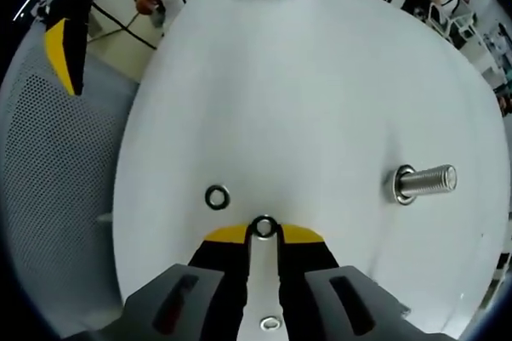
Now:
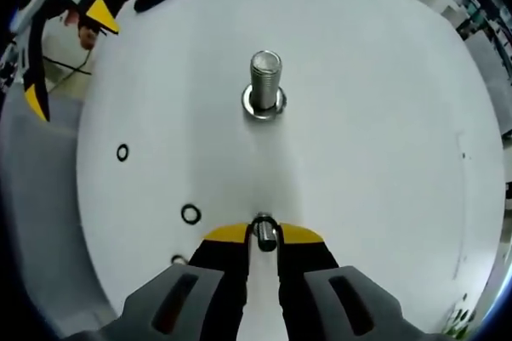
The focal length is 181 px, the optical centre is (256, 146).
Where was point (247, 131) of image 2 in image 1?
[379, 209]
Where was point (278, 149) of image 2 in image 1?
[395, 229]
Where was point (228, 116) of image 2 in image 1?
[367, 191]
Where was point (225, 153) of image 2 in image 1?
[358, 229]
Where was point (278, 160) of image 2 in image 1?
[392, 239]
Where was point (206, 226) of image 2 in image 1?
hidden
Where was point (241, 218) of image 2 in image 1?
hidden
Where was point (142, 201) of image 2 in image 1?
hidden
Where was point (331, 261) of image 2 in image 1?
on the gripper
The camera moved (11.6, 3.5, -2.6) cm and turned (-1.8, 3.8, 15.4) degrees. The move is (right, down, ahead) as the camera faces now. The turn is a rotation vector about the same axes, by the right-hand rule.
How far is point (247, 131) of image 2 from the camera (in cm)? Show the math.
Same point in image 1: (379, 209)
Lens distortion: too large to triangulate
Depth ≈ 15.8 cm
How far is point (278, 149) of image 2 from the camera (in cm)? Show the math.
Same point in image 1: (395, 229)
Lens distortion: too large to triangulate
Depth ≈ 15.4 cm
